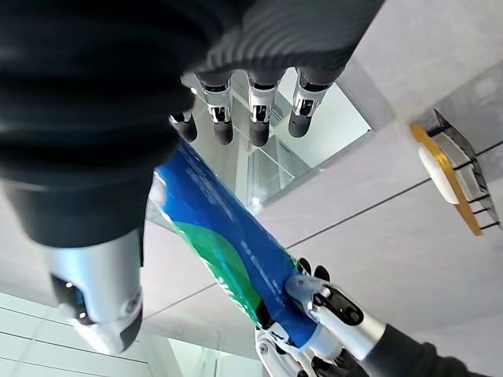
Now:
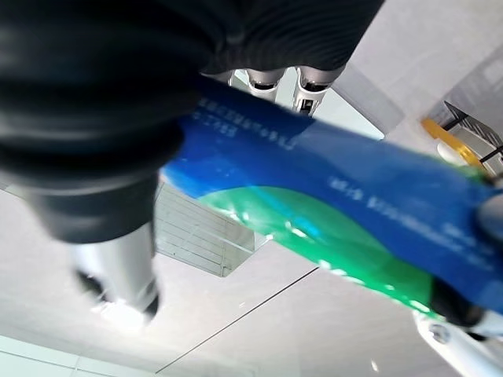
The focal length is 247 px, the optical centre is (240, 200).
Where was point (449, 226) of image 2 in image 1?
moved
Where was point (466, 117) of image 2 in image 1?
[450, 127]
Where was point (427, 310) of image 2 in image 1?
moved
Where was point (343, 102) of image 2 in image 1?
[342, 96]
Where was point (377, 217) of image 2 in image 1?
moved
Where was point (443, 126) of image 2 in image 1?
[428, 132]
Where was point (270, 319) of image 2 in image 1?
hidden
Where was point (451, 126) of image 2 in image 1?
[435, 133]
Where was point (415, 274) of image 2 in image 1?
moved
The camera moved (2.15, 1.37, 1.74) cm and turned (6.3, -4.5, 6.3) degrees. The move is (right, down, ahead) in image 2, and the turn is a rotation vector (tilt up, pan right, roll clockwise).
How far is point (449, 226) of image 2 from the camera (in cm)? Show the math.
In image 1: it moved, so can't triangulate
Depth ≈ 8.3 cm
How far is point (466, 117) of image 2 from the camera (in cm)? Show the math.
In image 1: (450, 127)
Lens distortion: small
With the camera's turn undone = (450, 127) rotated by (-6.3, 4.5, -6.3) degrees = (470, 127)
Shift in y = 127 - 117 = 10 px
Pixels from centre = 127 - 200 = -73 px
Depth = (focal length · move down - pixels from centre · move ahead) / shift = (247 · 1.37 - (-73) · 1.74) / 10 = (338.39 - (-127.02)) / 10 = 465.41 / 10 = 46.5 cm
